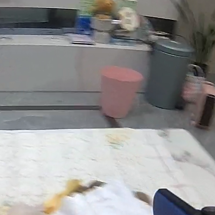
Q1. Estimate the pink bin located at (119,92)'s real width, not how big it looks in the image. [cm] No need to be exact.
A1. approx. 19 cm

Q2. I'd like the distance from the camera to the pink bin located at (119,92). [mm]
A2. approx. 1459 mm

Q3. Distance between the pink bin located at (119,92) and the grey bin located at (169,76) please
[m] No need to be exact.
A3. approx. 0.38 m

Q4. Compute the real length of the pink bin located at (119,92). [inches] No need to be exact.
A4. approx. 11 in

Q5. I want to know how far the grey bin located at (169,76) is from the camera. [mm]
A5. approx. 1617 mm

